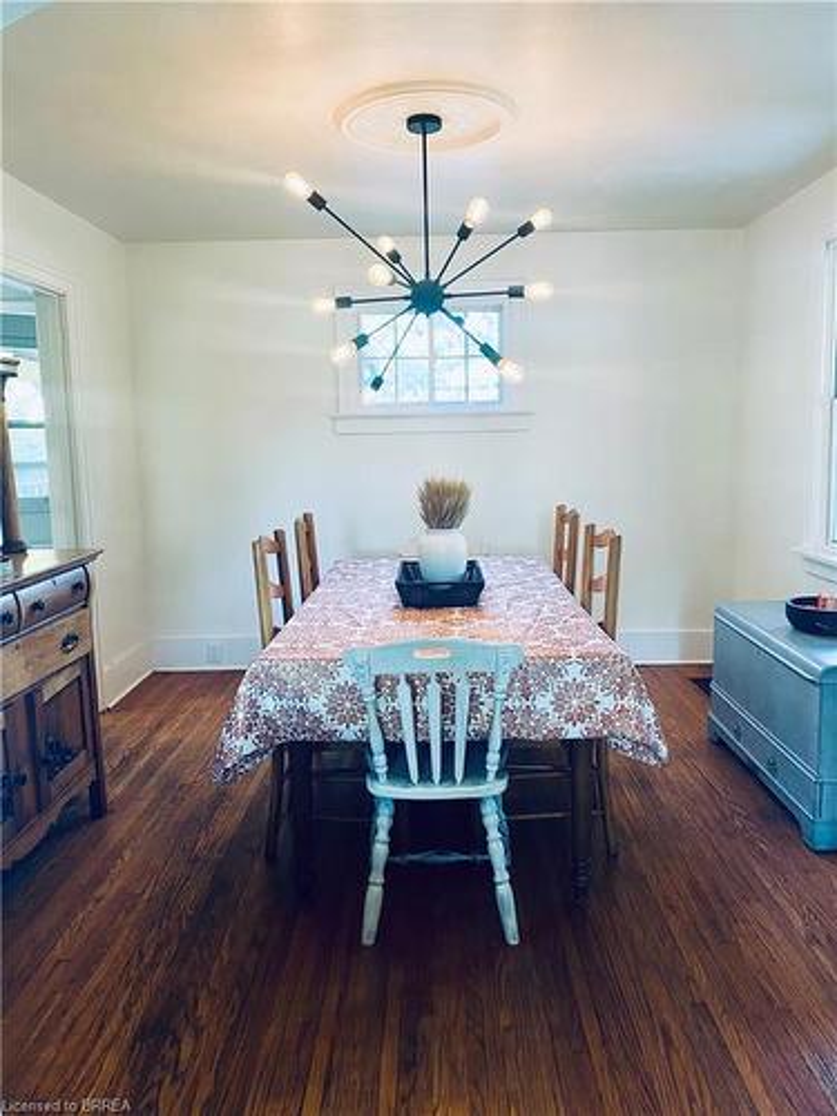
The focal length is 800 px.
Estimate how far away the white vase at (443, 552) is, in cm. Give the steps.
Opposite edges: (443, 529), (443, 582)
Real size ~ 19.9 cm
Size in the image = 582 - 529 = 53 px
Distance = focal length * real size / size in the image = 800 * 19.9 / 53 = 300.4 cm
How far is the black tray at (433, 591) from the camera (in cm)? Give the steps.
Opposite edges: (395, 584), (484, 584)
Real size ~ 32.9 cm
Size in the image = 484 - 395 = 89 px
Distance = focal length * real size / size in the image = 800 * 32.9 / 89 = 295.7 cm
